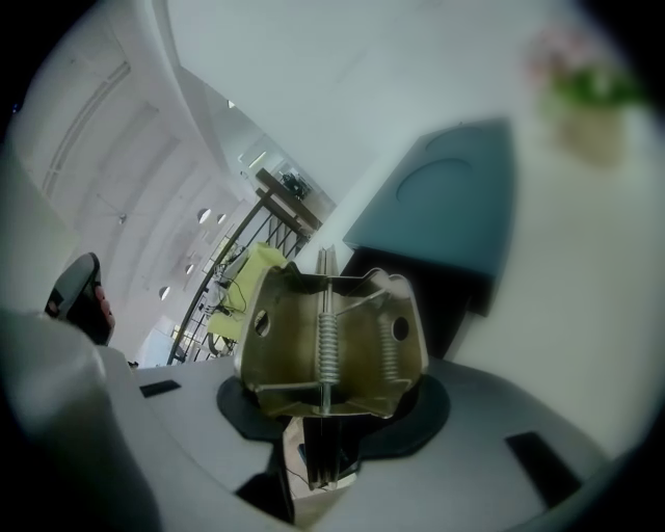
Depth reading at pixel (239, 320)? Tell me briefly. 1.41 m.
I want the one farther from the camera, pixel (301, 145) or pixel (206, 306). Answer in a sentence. My answer is pixel (206, 306).
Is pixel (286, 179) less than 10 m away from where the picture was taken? Yes
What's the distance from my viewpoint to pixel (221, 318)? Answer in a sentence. Its depth is about 1.35 m.
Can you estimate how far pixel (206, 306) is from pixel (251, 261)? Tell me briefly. Roughly 0.68 m in a straight line.
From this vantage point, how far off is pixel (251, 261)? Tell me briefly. Close to 1.42 m.
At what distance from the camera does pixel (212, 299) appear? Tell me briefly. Approximately 1.28 m.
